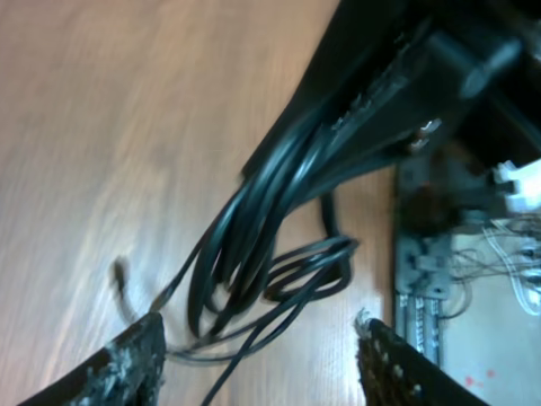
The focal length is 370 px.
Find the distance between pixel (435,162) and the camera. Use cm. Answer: Around 37.1 cm.
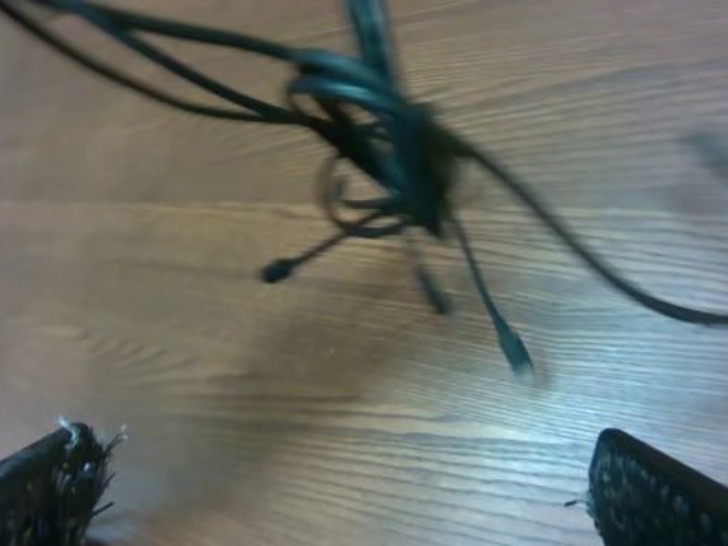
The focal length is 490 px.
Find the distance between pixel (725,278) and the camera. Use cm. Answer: Around 30.8 cm.
